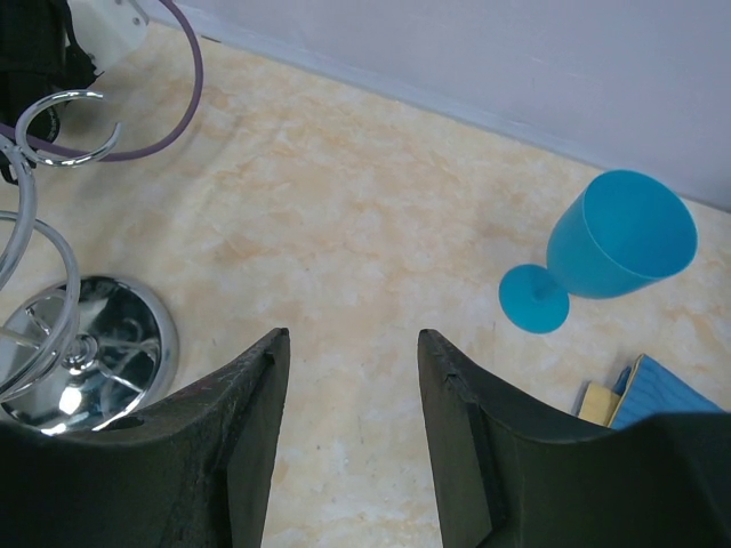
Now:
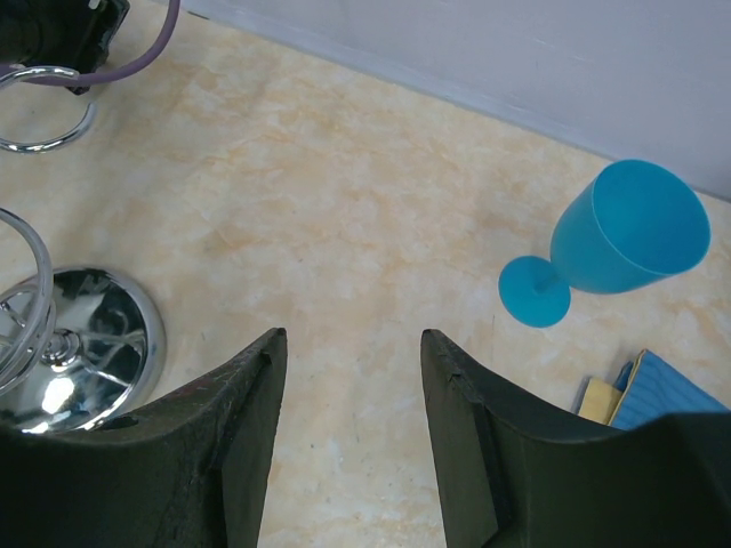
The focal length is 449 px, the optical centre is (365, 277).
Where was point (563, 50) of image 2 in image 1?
[558, 68]
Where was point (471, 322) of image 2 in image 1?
[472, 328]
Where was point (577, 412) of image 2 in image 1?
[577, 415]
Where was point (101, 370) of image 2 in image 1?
[116, 374]
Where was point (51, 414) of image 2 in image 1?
[69, 415]
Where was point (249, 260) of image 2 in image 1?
[258, 269]
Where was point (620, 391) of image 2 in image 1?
[619, 394]
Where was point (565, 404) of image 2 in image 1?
[566, 408]
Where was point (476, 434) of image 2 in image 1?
on the gripper
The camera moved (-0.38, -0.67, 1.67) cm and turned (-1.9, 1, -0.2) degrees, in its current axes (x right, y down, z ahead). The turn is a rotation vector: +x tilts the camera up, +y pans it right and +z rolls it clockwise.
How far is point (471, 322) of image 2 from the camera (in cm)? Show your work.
Same point in image 1: (472, 328)
Lens distortion: small
Corrected for the turn = (472, 328) rotated by (1.9, -1, 0.2) degrees = (463, 313)
Parallax in y = 313 - 322 = -9 px, too small to triangulate
Depth by eye ~ 42.4 cm
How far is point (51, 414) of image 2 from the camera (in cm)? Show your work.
Same point in image 1: (69, 415)
Lens distortion: small
Corrected for the turn = (69, 415) rotated by (1.9, -1, 0.2) degrees = (60, 399)
Parallax in y = 399 - 414 = -15 px
Pixels from centre = 399 - 277 = 122 px
Depth = (focal length * move down - pixels from centre * move ahead) / parallax = (449 * (-0.67) - 122 * 1.67) / (-15) = (-300.83 - 203.74) / (-15) = -504.57 / (-15) = 33.6 cm
